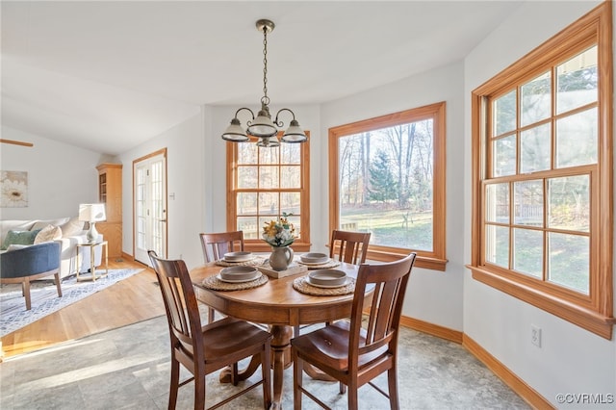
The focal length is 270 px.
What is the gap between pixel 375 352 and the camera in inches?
56.6

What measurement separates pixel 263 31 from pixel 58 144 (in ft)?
23.0

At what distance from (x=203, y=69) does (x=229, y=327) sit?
90.2 inches

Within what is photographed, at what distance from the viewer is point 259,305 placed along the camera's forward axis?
1311mm

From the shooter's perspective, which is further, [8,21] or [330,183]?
[330,183]

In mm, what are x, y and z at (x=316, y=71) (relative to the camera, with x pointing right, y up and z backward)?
(77, 1260, -2592)

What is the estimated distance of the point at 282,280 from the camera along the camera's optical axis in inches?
66.1

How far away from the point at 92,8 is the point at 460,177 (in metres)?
3.01

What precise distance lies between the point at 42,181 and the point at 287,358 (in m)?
7.40

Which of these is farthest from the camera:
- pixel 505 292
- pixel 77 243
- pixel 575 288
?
pixel 77 243

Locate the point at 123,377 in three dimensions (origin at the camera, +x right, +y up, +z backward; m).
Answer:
(-1.31, -1.23, -1.96)

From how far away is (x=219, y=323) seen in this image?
1.73 m

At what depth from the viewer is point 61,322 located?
2848 millimetres

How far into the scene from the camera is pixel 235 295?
4.55 ft

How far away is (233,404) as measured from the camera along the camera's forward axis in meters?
1.68

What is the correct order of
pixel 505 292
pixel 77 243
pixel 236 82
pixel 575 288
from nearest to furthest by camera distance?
pixel 575 288 < pixel 505 292 < pixel 236 82 < pixel 77 243

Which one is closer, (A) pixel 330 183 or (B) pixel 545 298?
(B) pixel 545 298

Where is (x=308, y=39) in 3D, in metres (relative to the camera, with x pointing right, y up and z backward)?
(0.00, 1.27, -2.11)

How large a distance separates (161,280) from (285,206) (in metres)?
2.11

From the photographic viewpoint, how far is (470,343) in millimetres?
2256

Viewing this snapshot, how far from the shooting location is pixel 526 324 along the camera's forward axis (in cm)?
172

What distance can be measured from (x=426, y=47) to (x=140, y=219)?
569cm

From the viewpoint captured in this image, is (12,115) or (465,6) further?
(12,115)
